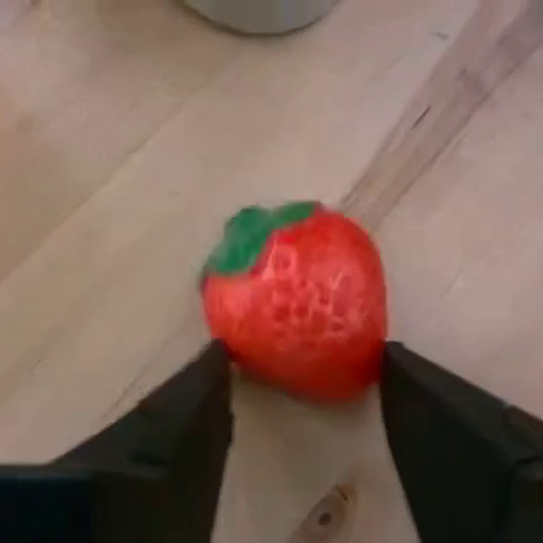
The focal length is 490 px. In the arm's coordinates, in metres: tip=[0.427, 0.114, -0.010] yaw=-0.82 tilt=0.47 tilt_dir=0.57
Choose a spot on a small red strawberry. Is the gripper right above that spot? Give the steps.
Small red strawberry: pixel (297, 303)
Where the gripper would land: (308, 361)
Error right in the image: about -0.005 m
Error up in the image: about 0.013 m
Image right, in the arm's axes = (cos(yaw), sin(yaw)) = (cos(-0.82), sin(-0.82)) = (0.682, -0.731)
Image up, in the arm's axes = (-sin(yaw), cos(yaw)) = (0.731, 0.682)
Move = error right * image right + error up * image up = -0.005 * (0.682, -0.731) + 0.013 * (0.731, 0.682) = (0.006, 0.013) m
New position = tip + move = (0.427, 0.114) + (0.006, 0.013) = (0.433, 0.127) m
Length of the move = sqrt(0.006^2 + 0.013^2) = 0.014 m
Lined up (within 0.02 m)? 0.014 < 0.02, so yes
